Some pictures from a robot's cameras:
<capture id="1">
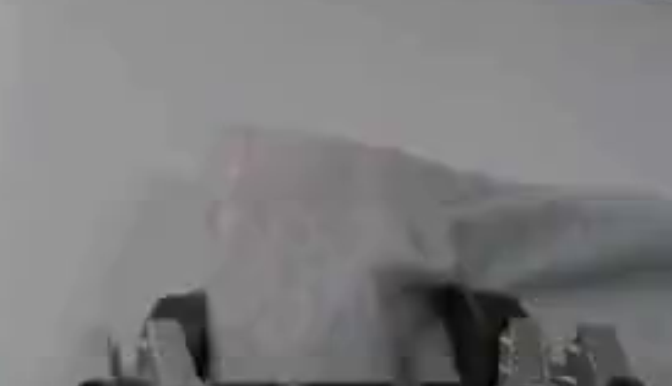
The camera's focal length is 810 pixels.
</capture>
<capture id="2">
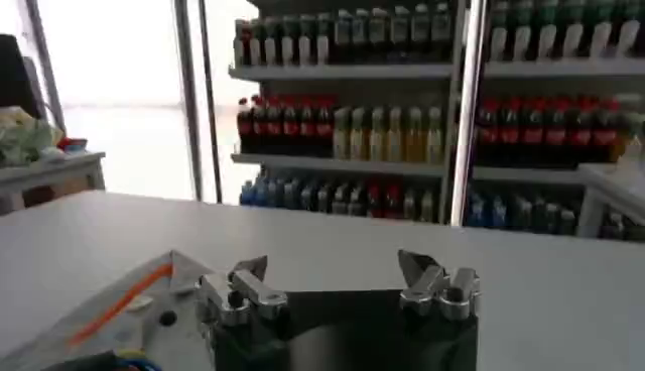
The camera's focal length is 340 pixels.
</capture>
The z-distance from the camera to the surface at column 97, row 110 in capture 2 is 2475 mm.
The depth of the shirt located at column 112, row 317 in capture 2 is 308 mm.
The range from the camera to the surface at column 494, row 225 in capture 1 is 277 mm.
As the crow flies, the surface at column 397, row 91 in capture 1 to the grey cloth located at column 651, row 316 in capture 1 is 156 mm.
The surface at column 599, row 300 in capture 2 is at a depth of 315 mm.
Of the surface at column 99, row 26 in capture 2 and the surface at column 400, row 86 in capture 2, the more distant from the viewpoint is the surface at column 99, row 26 in capture 2.
